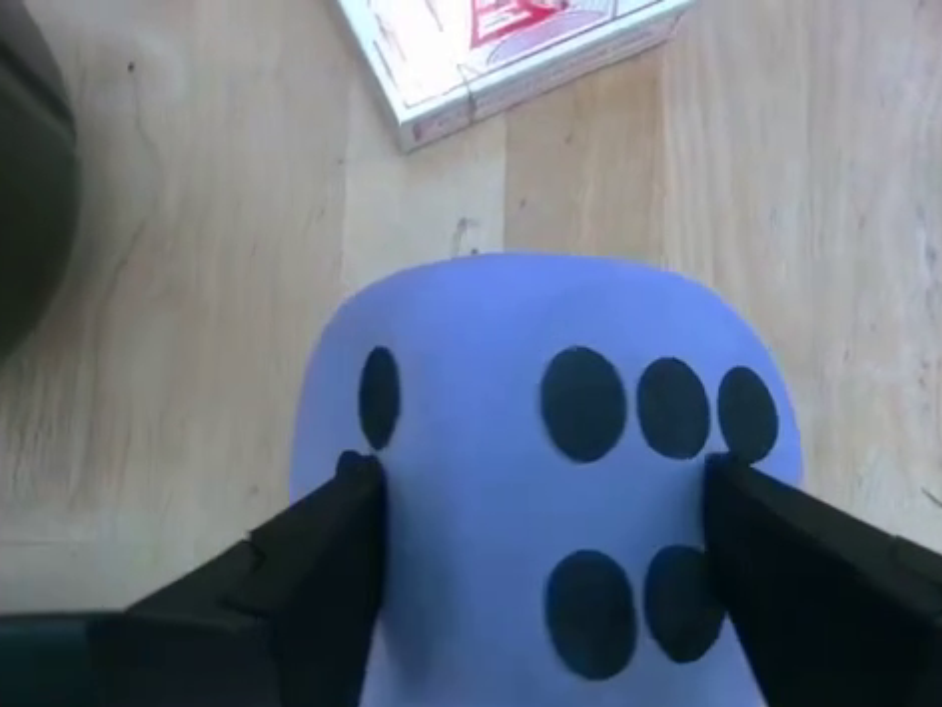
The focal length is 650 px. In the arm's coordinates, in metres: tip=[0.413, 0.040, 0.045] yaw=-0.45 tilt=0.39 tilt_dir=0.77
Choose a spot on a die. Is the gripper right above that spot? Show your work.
Die: pixel (541, 520)
Spot straight below the gripper: (546, 478)
Error right in the picture ≈ -0.006 m
Error up in the picture ≈ -0.002 m
Picture right, in the arm's axes = (cos(yaw), sin(yaw)) = (cos(-0.45), sin(-0.45)) = (0.900, -0.435)
Picture up, in the arm's axes = (-sin(yaw), cos(yaw)) = (0.435, 0.900)
Move = error right × picture right + error up × picture up = -0.006 × (0.900, -0.435) + (-0.002) × (0.435, 0.900) = (-0.006, 0.001) m
Target = tip + move = (0.413, 0.040) + (-0.006, 0.001) = (0.407, 0.041) m
Length of the move = √((-0.006)² + 0.001²) = 0.006 m
Lined up (within 0.02 m)? 0.006 < 0.02, so yes
